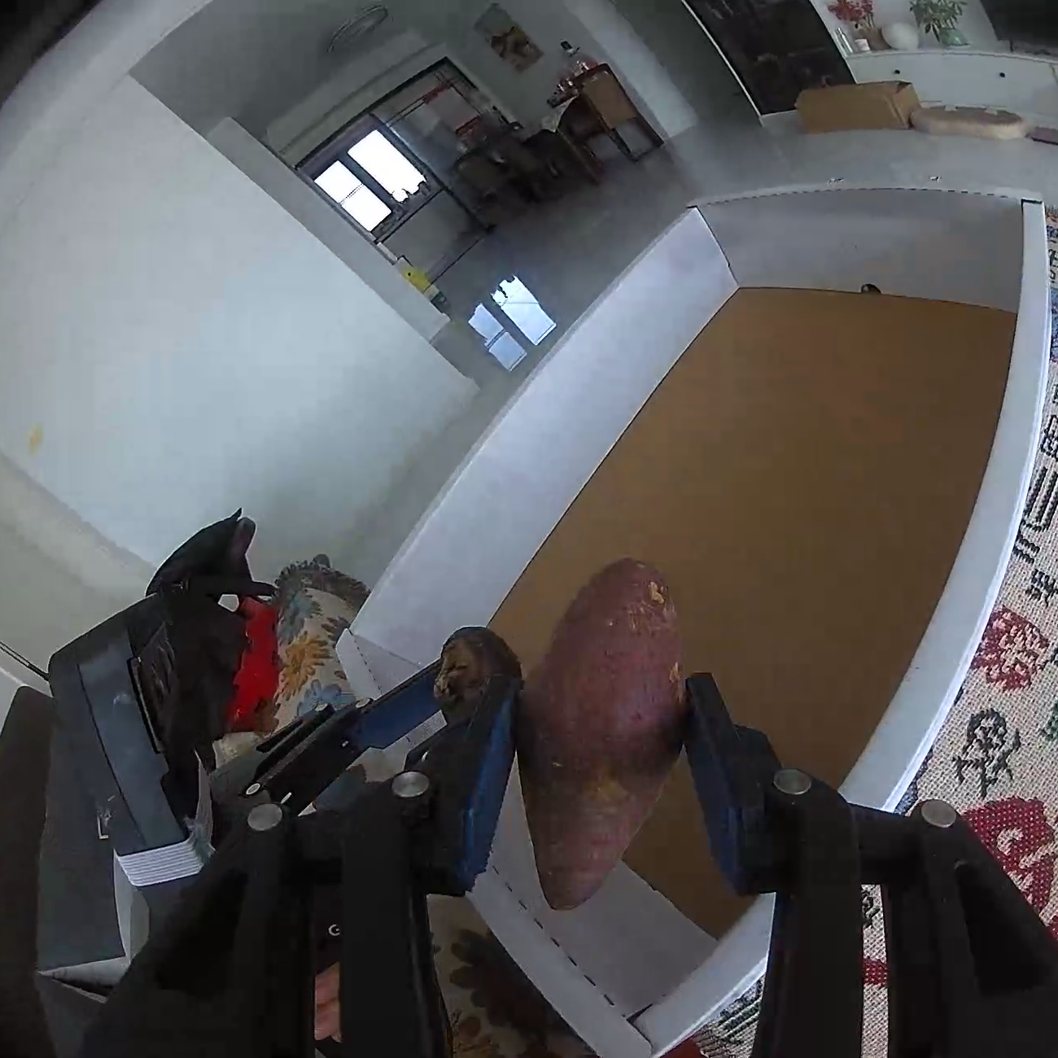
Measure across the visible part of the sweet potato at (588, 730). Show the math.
True size ≈ 3.6 cm
Edges: (522, 698), (669, 770)
Apparent size = √((669 − 522)² + (770 − 698)²) = 164 px
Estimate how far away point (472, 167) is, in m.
3.575
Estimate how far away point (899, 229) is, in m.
0.244
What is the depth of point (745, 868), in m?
0.062
